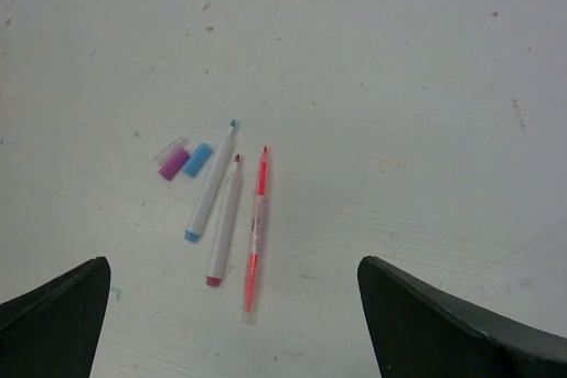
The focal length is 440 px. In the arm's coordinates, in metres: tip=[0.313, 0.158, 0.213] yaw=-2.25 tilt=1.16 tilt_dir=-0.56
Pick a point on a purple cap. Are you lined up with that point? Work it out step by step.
Purple cap: at (173, 165)
Going straight down, the gripper lands at: (307, 285)
Error right in the image ≈ -0.112 m
Error up in the image ≈ 0.105 m
Image right, in the arm's axes = (cos(yaw), sin(yaw)) = (cos(-2.25), sin(-2.25)) = (-0.628, -0.778)
Image up, in the arm's axes = (-sin(yaw), cos(yaw)) = (0.778, -0.628)
Move = error right · image right + error up · image up = -0.112 · (-0.628, -0.778) + 0.105 · (0.778, -0.628) = (0.152, 0.021) m
Goal = tip + move = (0.313, 0.158) + (0.152, 0.021) = (0.465, 0.179) m
Length of the move = √(0.152² + 0.021²) = 0.153 m
Lined up (within 0.02 m)? 0.153 ≥ 0.02, so no
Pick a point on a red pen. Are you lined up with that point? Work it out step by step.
Red pen: at (261, 187)
Going straight down, the gripper lands at: (307, 285)
Error right in the image ≈ -0.033 m
Error up in the image ≈ 0.081 m
Image right, in the arm's axes = (cos(yaw), sin(yaw)) = (cos(-2.25), sin(-2.25)) = (-0.628, -0.778)
Image up, in the arm's axes = (-sin(yaw), cos(yaw)) = (0.778, -0.628)
Move = error right · image right + error up · image up = -0.033 · (-0.628, -0.778) + 0.081 · (0.778, -0.628) = (0.084, -0.025) m
Goal = tip + move = (0.313, 0.158) + (0.084, -0.025) = (0.397, 0.133) m
Length of the move = √(0.084² + (-0.025)²) = 0.088 m
Lined up (within 0.02 m)? 0.088 ≥ 0.02, so no
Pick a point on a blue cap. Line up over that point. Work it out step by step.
Blue cap: at (202, 152)
Going straight down, the gripper lands at: (307, 285)
Error right in the image ≈ -0.085 m
Error up in the image ≈ 0.115 m
Image right, in the arm's axes = (cos(yaw), sin(yaw)) = (cos(-2.25), sin(-2.25)) = (-0.628, -0.778)
Image up, in the arm's axes = (-sin(yaw), cos(yaw)) = (0.778, -0.628)
Move = error right · image right + error up · image up = -0.085 · (-0.628, -0.778) + 0.115 · (0.778, -0.628) = (0.143, -0.006) m
Goal = tip + move = (0.313, 0.158) + (0.143, -0.006) = (0.456, 0.152) m
Length of the move = √(0.143² + (-0.006)²) = 0.143 m
Lined up already (within 0.02 m)? 0.143 ≥ 0.02, so no
